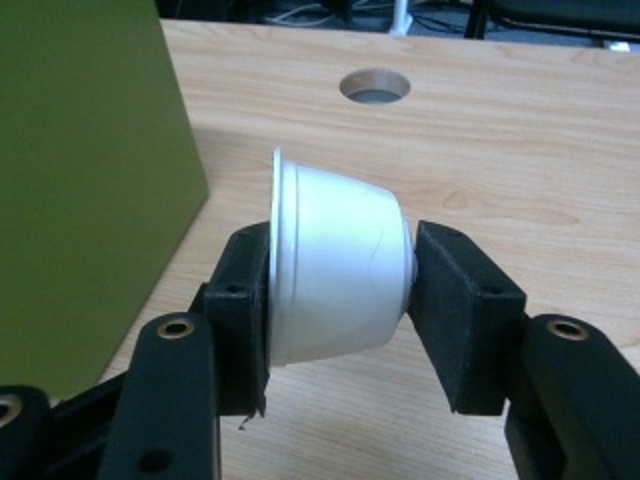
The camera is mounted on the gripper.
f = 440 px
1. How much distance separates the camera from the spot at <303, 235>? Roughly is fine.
About 9 centimeters
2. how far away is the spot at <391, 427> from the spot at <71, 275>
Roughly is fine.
About 12 centimeters
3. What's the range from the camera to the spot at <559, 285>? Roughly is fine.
About 19 centimeters
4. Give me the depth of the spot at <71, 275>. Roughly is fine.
About 14 centimeters
